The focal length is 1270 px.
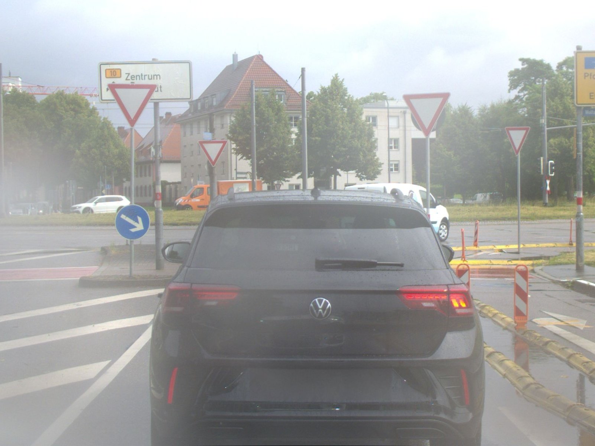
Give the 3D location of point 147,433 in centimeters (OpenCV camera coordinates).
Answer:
(-73, 102, 623)

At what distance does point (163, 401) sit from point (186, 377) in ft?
0.52

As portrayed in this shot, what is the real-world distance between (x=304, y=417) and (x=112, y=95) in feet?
64.5

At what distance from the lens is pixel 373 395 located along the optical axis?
625 cm

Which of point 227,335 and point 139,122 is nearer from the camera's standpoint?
point 227,335

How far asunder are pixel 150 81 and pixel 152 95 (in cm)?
415

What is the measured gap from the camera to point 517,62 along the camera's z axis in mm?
20969

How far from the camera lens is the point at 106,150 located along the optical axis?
25.3 metres

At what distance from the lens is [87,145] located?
25.3 m

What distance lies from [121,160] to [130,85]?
4.08 feet

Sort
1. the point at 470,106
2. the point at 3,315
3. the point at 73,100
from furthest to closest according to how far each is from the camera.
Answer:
the point at 73,100
the point at 470,106
the point at 3,315

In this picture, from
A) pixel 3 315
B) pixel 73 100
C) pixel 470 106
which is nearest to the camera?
pixel 3 315

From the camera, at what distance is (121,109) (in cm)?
2114

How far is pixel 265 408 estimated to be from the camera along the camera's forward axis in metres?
6.19

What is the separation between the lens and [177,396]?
20.7 ft

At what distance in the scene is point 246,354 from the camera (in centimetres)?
629

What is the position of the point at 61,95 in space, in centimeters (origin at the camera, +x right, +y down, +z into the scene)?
(-465, -250, 2510)

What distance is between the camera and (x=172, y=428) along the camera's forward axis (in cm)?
623

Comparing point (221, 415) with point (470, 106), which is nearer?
point (221, 415)

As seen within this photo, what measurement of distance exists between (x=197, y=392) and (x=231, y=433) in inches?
10.5

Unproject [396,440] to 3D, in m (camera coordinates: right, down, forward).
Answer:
(0.48, 1.05, 6.16)

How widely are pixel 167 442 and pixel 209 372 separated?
0.40 meters

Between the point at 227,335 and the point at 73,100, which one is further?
the point at 73,100
